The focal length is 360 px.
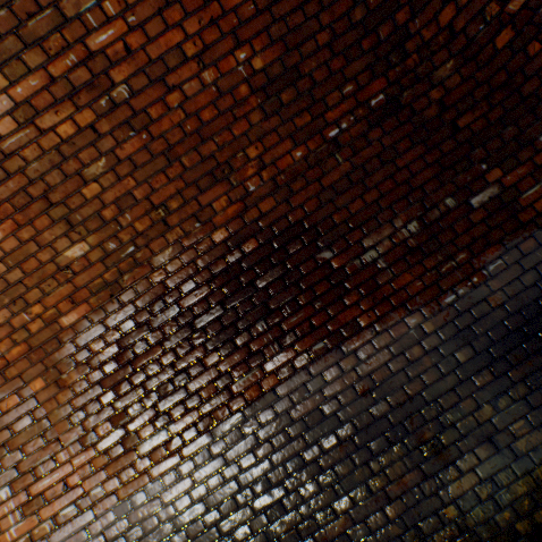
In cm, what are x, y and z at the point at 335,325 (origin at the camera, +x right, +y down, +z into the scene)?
(47, 40, 262)

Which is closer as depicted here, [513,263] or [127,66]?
[127,66]

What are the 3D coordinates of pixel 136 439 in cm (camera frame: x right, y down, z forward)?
(-99, 124, 264)

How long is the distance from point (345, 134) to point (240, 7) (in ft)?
3.45

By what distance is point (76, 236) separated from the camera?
2631mm

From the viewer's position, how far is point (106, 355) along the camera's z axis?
2751 mm

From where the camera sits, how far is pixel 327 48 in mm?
2584

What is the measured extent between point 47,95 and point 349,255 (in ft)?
7.23

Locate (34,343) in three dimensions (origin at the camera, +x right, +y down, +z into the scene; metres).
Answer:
(-1.77, 0.54, 2.74)

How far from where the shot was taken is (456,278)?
2573mm

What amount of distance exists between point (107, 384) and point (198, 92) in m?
2.21

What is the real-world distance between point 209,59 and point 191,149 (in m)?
0.57

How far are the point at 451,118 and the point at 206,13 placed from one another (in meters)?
1.87

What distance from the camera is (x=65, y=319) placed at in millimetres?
2734

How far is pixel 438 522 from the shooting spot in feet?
7.35

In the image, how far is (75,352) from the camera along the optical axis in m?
2.75

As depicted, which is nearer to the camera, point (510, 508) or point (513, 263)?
point (510, 508)

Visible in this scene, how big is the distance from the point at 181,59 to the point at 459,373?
2773 millimetres

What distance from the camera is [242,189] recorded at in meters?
2.72

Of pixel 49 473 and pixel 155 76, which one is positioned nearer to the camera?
pixel 155 76

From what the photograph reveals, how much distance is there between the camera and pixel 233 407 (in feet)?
8.53
